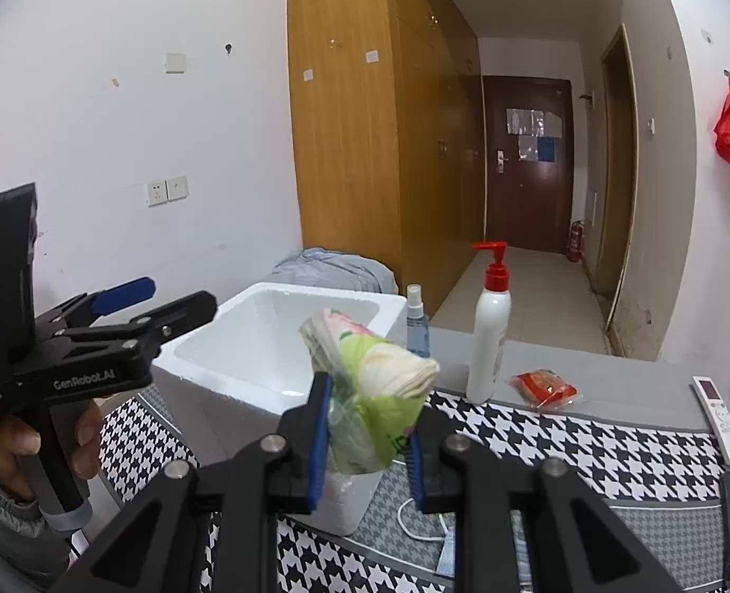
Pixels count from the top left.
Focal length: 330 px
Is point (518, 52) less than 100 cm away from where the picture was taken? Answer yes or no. no
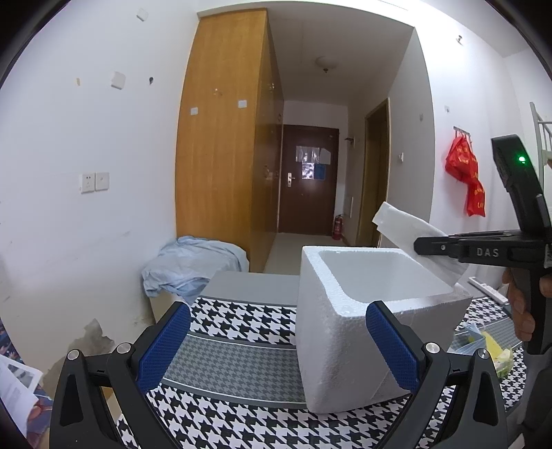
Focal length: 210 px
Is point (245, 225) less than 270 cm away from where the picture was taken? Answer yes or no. yes
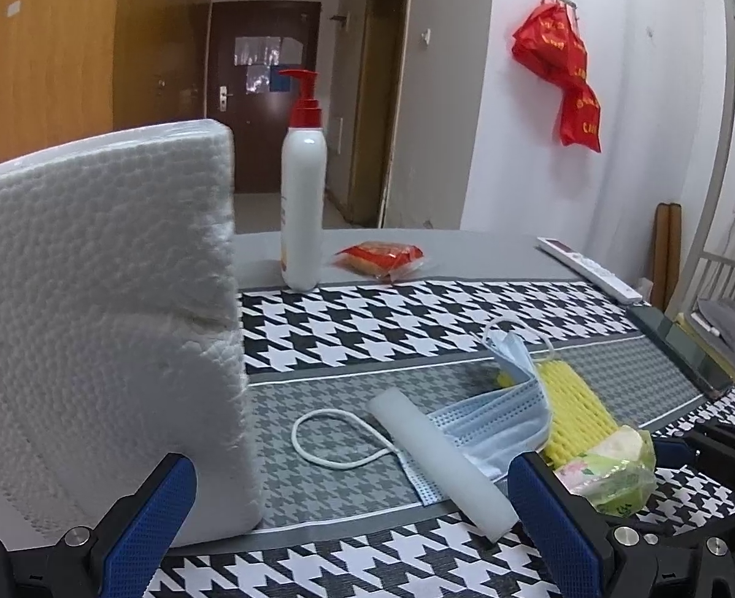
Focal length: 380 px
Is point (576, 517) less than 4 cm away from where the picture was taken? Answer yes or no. no
